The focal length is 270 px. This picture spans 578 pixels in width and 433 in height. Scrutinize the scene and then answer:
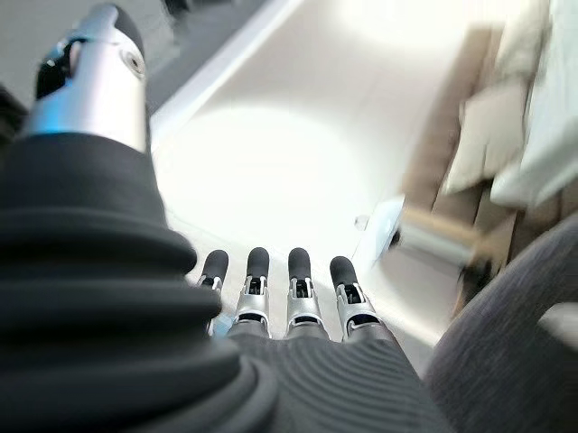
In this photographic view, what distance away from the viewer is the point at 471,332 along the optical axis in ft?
1.172

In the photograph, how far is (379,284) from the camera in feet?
4.766

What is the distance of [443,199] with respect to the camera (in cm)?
155.9

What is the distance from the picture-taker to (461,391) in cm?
34.3

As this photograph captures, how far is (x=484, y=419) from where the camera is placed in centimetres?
31.7

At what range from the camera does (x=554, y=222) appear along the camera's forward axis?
43.57 inches

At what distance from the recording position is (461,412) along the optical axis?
335 mm

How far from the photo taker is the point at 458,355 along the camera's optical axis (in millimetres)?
361

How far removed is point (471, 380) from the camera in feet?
1.110

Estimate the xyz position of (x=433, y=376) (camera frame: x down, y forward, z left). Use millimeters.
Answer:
(223, 379, -240)

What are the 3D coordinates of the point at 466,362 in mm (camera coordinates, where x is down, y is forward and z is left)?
(188, 350, -267)
